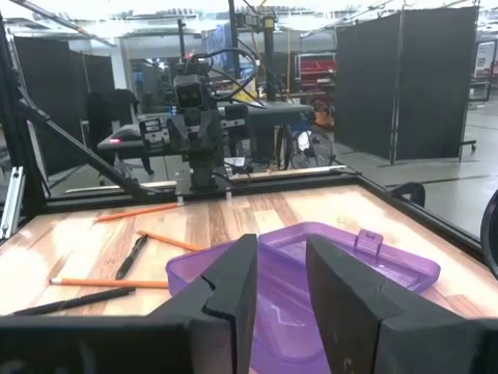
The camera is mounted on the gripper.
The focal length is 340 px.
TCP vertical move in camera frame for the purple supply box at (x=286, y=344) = Down
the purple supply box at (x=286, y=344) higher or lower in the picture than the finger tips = Lower
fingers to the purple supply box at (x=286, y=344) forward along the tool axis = 6 inches
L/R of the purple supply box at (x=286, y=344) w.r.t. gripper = Right
